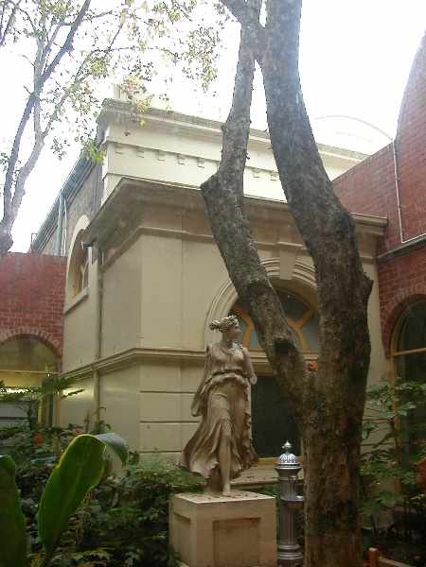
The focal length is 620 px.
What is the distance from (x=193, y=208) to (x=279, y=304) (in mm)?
5443

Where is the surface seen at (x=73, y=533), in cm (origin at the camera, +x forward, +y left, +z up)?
(626, 141, -253)

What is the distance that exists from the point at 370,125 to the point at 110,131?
7412mm

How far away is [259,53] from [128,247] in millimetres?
5556

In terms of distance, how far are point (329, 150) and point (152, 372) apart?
9.01 m

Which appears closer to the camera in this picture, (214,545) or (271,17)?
(271,17)

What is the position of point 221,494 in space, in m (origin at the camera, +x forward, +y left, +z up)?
(6.76, -0.10, -2.31)

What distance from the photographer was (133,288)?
31.7 ft

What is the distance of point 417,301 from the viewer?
400 inches

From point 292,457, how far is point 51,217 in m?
13.8

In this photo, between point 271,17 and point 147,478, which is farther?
point 147,478

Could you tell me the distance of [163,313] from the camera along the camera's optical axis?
921 centimetres

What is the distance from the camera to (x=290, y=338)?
415cm

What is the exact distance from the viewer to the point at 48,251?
65.6 feet

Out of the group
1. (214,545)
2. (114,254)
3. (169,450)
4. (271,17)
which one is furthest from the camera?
(114,254)

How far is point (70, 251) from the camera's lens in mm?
15195

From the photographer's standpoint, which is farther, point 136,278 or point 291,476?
point 136,278

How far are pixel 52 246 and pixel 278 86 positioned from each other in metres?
15.8

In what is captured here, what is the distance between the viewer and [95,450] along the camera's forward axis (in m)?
3.06

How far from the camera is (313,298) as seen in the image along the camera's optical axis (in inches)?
424

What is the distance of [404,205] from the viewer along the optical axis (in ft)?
34.4

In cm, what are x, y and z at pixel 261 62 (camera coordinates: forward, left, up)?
(486, -38, 173)

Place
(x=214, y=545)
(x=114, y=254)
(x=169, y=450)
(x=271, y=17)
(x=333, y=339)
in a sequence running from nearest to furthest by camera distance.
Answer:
(x=333, y=339) < (x=271, y=17) < (x=214, y=545) < (x=169, y=450) < (x=114, y=254)
